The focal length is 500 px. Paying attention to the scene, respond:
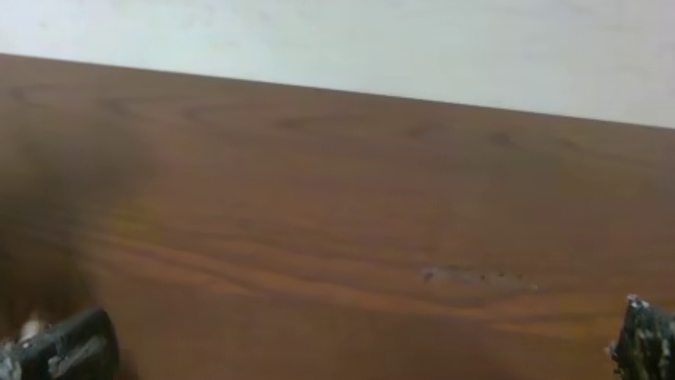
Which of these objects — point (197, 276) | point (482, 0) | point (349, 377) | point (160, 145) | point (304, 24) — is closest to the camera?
point (349, 377)

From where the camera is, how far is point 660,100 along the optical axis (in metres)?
0.55

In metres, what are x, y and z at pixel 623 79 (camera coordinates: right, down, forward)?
(0.321, -0.123, 0.547)

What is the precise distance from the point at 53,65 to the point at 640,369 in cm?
69.0

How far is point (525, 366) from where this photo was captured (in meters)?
0.29

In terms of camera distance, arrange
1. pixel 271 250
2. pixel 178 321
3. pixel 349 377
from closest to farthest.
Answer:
pixel 349 377 → pixel 178 321 → pixel 271 250

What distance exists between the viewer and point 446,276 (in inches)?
13.77

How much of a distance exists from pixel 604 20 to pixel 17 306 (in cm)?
57.7

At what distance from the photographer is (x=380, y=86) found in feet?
1.92

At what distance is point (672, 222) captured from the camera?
1.365 ft

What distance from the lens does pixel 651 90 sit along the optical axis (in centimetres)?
55.0

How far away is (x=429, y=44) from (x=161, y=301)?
38.9 cm

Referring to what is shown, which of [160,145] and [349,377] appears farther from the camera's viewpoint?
[160,145]

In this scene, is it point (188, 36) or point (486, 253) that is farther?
point (188, 36)

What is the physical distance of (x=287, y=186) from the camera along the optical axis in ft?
1.42

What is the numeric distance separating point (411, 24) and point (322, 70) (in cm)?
11.4

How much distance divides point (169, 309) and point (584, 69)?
0.49 metres

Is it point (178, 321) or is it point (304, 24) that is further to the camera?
point (304, 24)

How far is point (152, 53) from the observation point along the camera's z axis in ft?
1.98

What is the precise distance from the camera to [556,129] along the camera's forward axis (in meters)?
0.55

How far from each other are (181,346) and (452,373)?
156mm

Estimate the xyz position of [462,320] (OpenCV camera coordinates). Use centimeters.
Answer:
(7.9, 8.3, 31.8)

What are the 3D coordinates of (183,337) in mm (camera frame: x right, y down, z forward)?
(-90, 86, 298)
